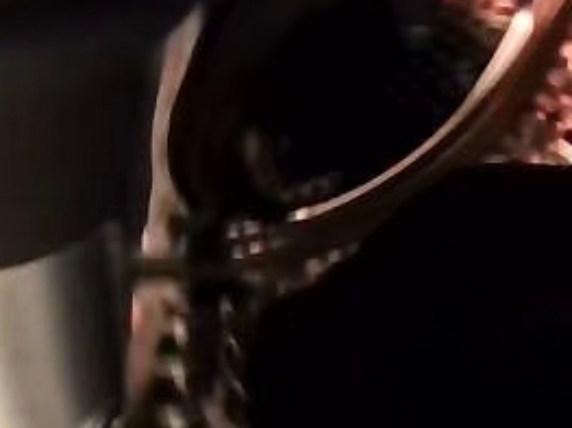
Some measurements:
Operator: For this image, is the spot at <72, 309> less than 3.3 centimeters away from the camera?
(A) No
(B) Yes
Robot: A
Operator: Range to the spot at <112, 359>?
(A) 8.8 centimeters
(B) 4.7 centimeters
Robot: A
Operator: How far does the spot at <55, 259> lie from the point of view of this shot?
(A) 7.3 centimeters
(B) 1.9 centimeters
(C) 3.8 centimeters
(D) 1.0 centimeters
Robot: A
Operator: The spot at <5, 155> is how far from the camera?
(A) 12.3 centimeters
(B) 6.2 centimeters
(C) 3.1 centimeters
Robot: B
